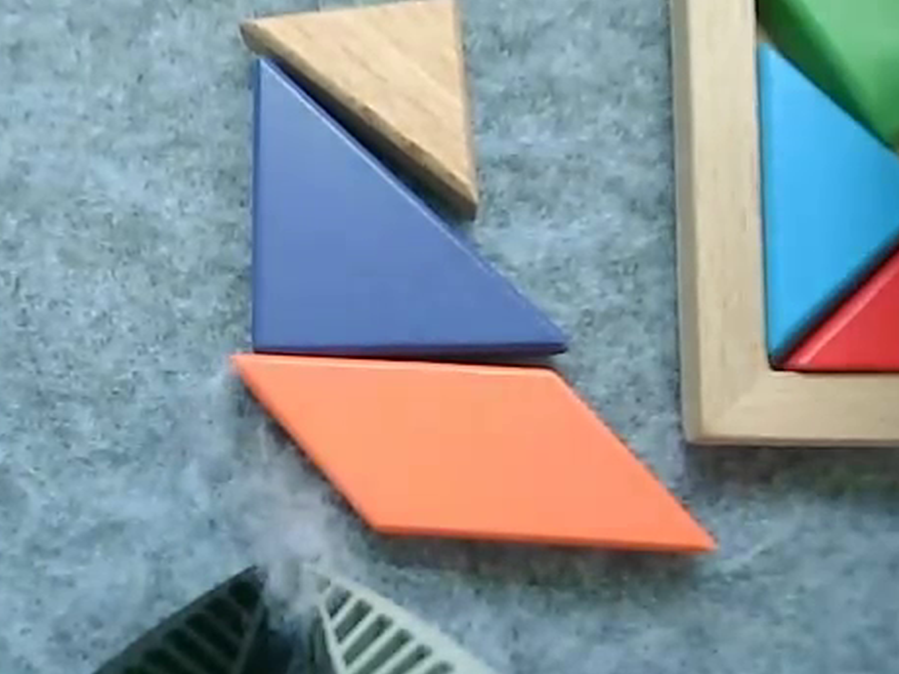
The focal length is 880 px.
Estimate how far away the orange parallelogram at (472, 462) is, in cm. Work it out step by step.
Real span ~ 2.5 cm
Opposite edges: (468, 537), (479, 365)
Apparent span = sqrt((479 - 468)**2 + (537 - 365)**2) = 172 px
Distance from the camera = focal length * real span / apparent span = 880 * 2.5 / 172 = 12.8 cm
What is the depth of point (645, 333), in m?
0.136
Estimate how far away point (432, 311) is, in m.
0.129
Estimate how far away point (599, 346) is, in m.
0.136
